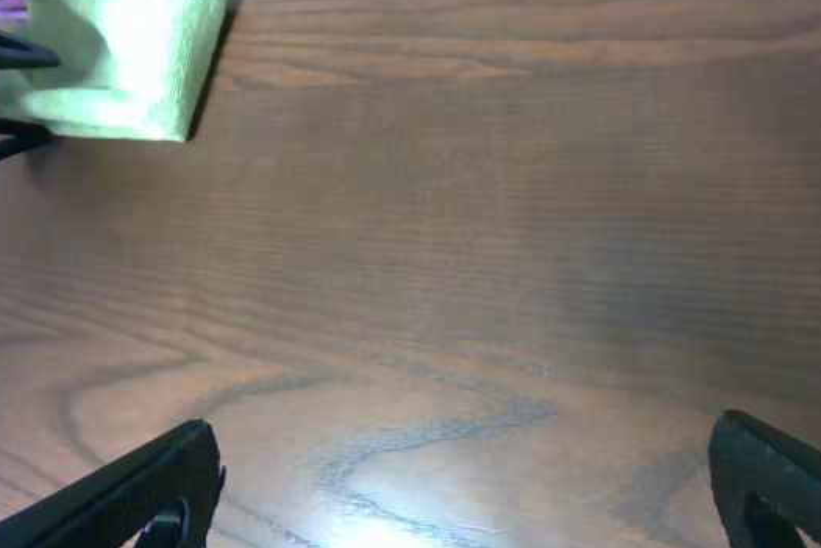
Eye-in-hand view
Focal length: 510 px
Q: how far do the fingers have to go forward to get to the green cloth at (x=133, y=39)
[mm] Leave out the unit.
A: 300
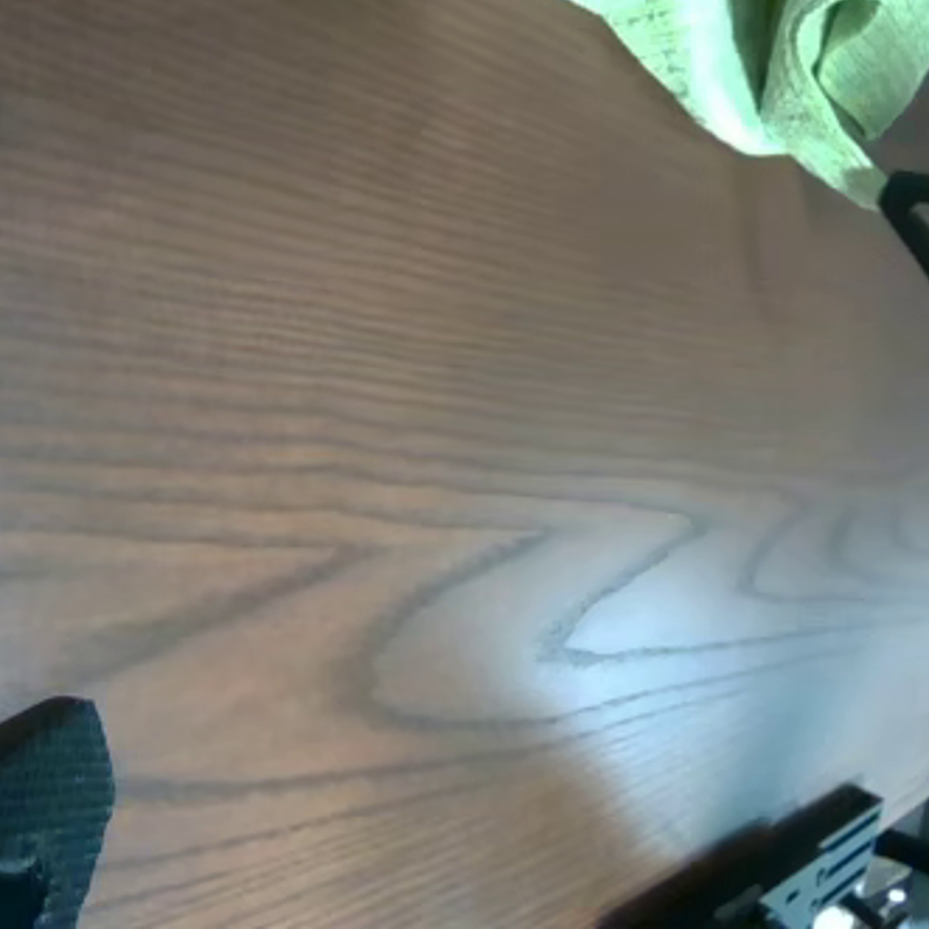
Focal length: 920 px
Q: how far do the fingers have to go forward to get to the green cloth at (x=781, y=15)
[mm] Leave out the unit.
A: 294
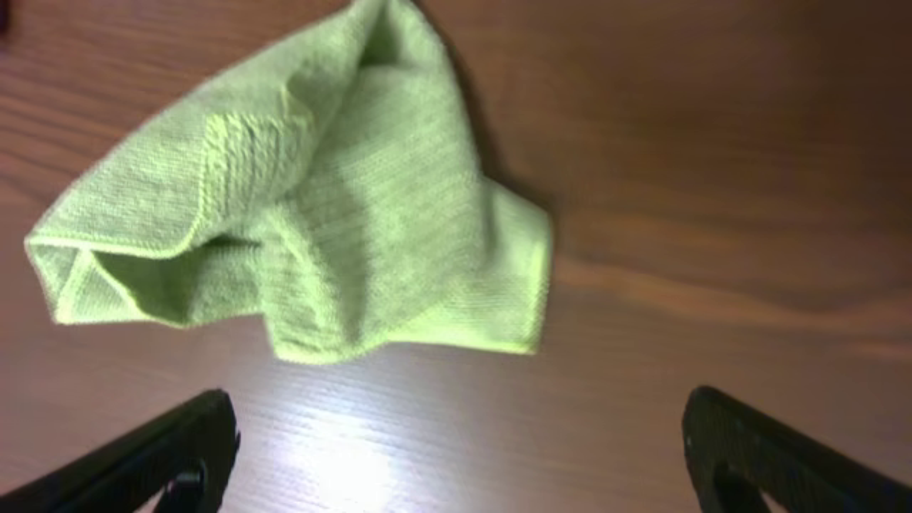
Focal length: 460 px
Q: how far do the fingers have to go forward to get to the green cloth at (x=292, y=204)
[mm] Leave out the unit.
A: 112
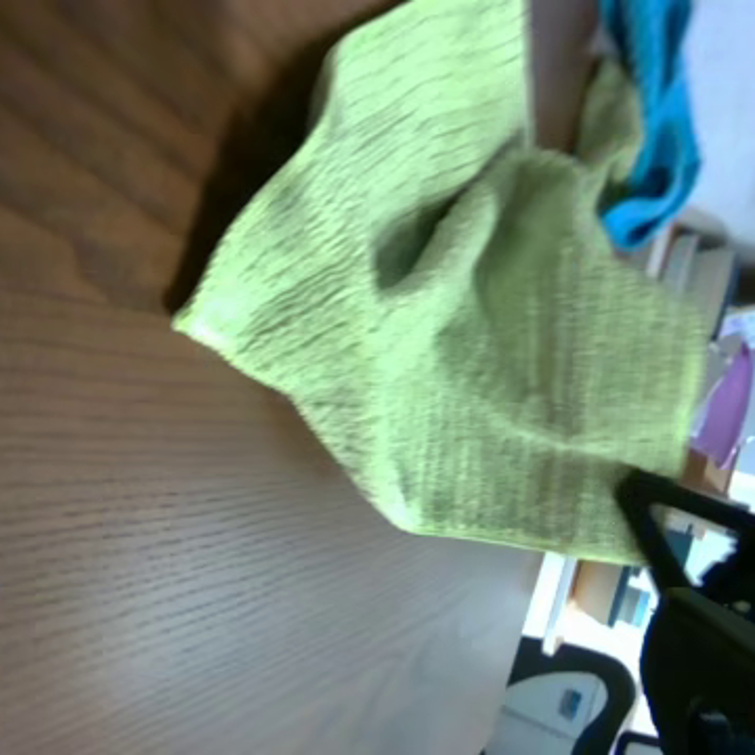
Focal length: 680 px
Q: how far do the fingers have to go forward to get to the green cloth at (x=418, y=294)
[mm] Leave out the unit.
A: 150
